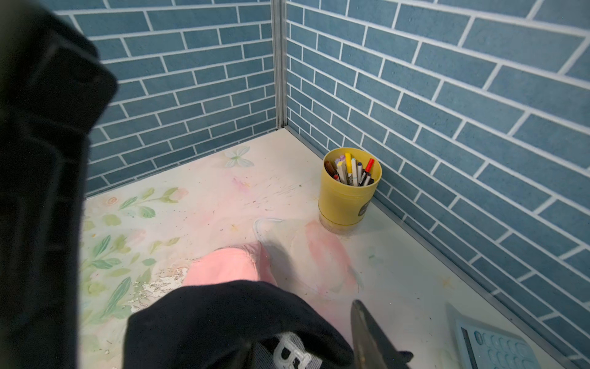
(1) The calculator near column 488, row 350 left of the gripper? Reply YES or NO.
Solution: NO
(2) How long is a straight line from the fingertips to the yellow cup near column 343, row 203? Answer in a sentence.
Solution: The Euclidean distance from the gripper fingertips to the yellow cup near column 343, row 203 is 32.7 centimeters.
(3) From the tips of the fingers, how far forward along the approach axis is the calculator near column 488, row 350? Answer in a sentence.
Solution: The forward offset of the calculator near column 488, row 350 from the gripper's fingertips along the tool axis is 13.4 centimeters.
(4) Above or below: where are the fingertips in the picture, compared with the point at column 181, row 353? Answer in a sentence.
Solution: The fingertips appear above the point at column 181, row 353 in the picture.
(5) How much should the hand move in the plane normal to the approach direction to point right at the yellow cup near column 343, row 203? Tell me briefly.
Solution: The gripper should go 8.6 centimeters right and 11.4 centimeters down.
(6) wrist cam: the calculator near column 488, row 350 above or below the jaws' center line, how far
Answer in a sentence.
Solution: In the end effector frame, the vertical misalignment between the approach axis and the calculator near column 488, row 350 is 28.0 centimeters down.
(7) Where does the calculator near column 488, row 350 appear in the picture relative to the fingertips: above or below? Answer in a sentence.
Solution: In the picture, the calculator near column 488, row 350 is below the fingertips.
